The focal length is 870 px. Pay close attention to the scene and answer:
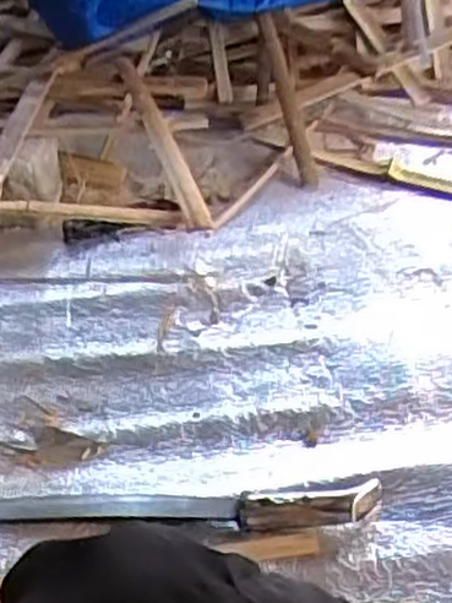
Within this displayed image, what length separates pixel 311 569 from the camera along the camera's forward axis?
742mm

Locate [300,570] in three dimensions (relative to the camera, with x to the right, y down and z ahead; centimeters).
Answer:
(6.7, 23.5, 74.3)

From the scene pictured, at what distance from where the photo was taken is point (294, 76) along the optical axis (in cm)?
140.3

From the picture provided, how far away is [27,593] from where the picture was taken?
54.6 cm

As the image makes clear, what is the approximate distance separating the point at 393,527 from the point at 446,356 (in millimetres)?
249

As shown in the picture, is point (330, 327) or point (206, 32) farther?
point (206, 32)

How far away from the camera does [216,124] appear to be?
1.330 meters

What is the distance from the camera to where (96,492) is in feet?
2.696

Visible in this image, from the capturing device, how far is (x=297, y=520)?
2.530 ft

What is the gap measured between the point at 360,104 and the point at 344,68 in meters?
0.072

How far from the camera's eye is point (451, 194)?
1.186 metres

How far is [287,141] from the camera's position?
1314mm

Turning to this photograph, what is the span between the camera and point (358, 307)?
103.4 centimetres

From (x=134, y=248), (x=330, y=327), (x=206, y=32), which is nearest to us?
(x=330, y=327)

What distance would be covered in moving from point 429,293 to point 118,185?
454 millimetres

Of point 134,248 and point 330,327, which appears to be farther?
point 134,248

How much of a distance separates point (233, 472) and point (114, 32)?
2.428 ft

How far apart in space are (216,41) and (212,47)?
0.028 meters

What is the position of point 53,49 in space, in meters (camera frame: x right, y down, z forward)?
(-0.266, -0.373, 1.424)

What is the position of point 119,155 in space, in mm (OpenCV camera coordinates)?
(-147, -192, 1251)

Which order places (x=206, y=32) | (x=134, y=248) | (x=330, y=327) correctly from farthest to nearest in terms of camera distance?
1. (x=206, y=32)
2. (x=134, y=248)
3. (x=330, y=327)

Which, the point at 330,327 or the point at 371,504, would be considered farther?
the point at 330,327

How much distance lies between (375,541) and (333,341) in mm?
276
